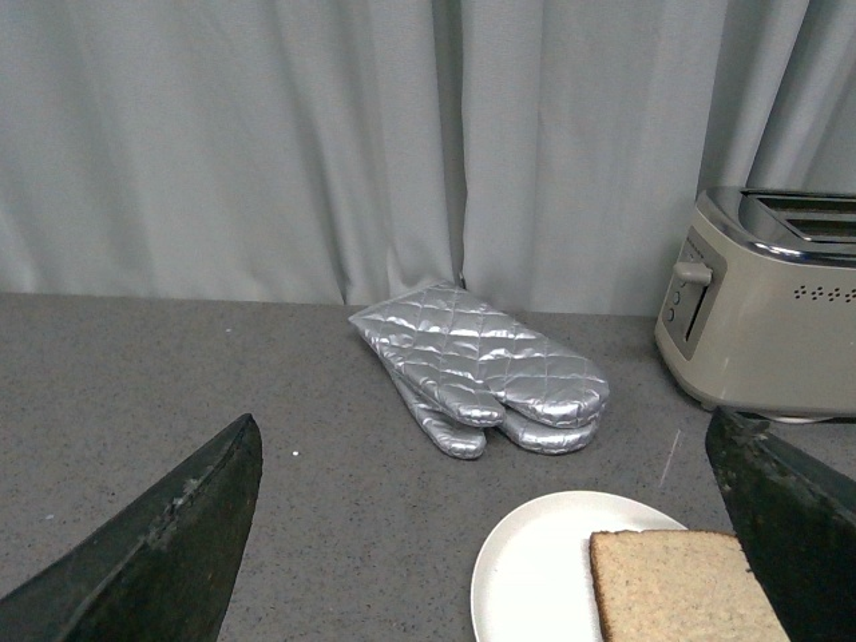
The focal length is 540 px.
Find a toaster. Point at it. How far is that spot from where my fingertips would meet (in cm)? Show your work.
Where the fingertips would meet: pixel (481, 425), depth ≈ 10.2 cm
Toaster: pixel (756, 320), depth ≈ 46.2 cm
Ahead = object depth - fingertip depth = 46.2 - 10.2 = 36.0 cm
Right of the fingertips ≈ 27.7 cm
Down from the fingertips ≈ -2.6 cm
Total distance = sqrt(ahead^2 + right^2 + down^2) = sqrt(36.0^2 + 27.7^2 + (-2.6)^2) = 45.5 cm
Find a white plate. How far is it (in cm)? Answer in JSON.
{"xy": [532, 595], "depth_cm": 36.8}
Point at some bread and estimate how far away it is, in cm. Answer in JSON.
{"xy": [666, 585], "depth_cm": 36.0}
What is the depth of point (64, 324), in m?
0.640
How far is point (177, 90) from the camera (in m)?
0.559
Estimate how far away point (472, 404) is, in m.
0.464
